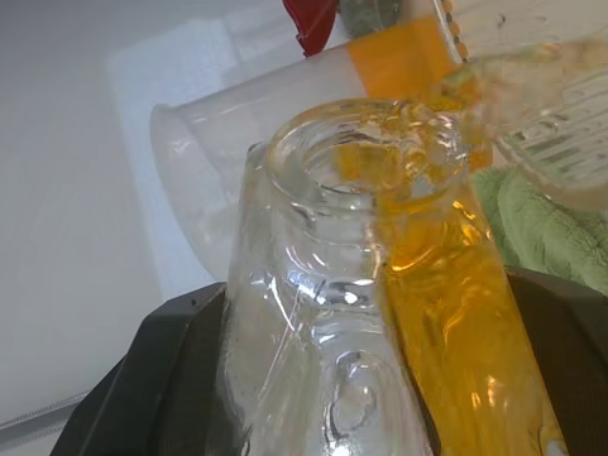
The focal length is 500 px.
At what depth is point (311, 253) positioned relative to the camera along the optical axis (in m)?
0.089

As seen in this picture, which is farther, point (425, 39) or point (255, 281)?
point (425, 39)

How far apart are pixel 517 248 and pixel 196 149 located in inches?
10.34

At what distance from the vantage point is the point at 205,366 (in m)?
0.078

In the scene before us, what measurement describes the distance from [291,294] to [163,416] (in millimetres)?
32

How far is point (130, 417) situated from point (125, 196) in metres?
0.690

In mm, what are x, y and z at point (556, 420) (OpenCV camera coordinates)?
(37, 28, 70)

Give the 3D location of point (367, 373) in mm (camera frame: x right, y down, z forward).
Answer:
(10, 23, 79)

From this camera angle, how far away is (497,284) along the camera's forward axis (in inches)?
3.26

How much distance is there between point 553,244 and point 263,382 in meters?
0.221

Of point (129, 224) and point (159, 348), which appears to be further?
point (129, 224)

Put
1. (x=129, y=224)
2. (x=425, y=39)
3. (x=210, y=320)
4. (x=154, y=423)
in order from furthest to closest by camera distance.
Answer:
(x=129, y=224) > (x=425, y=39) > (x=210, y=320) > (x=154, y=423)

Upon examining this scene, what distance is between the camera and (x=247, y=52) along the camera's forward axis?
854 millimetres

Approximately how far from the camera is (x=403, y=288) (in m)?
0.084

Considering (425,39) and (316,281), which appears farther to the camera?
(425,39)

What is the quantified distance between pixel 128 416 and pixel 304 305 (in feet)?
0.113

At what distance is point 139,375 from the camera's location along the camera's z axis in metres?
0.066

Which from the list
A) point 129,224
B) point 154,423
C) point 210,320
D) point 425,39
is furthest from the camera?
point 129,224

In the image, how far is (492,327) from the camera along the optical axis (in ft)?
0.255

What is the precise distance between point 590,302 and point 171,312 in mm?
65

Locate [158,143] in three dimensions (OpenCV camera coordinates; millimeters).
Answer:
(-123, -72, 427)

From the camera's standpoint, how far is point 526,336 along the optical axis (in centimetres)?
7.8

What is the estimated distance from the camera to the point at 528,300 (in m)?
0.080
